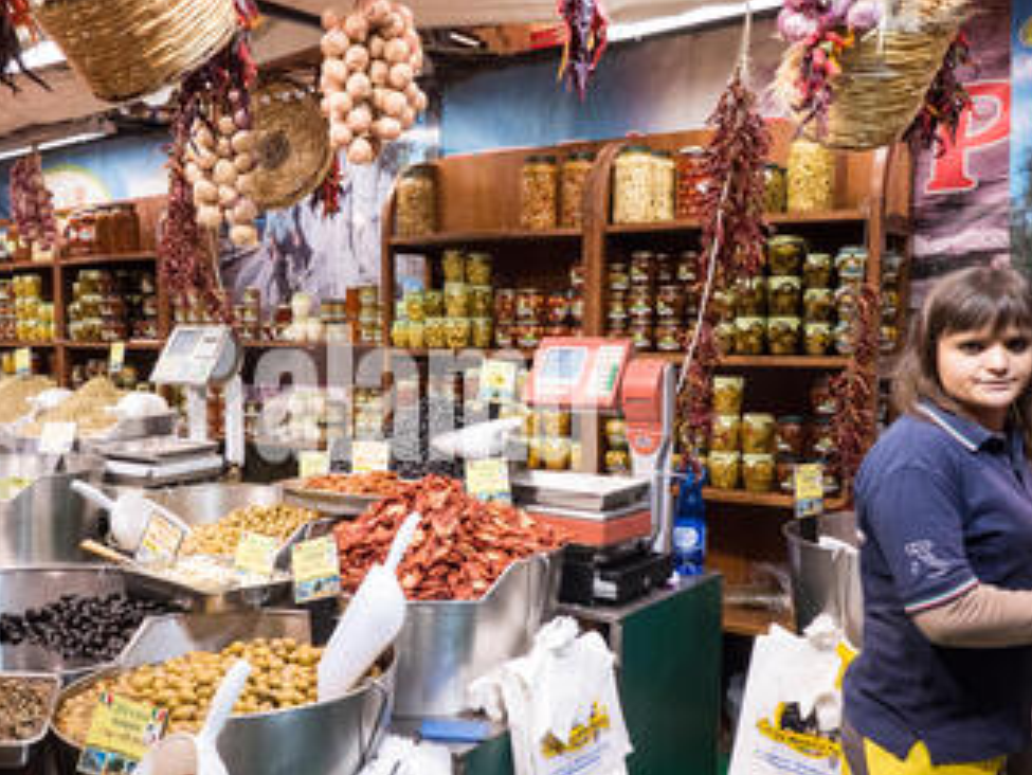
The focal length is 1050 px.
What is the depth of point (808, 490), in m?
3.493
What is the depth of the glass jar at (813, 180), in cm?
407.8
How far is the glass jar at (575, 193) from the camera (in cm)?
468.4
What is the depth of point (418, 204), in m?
5.262
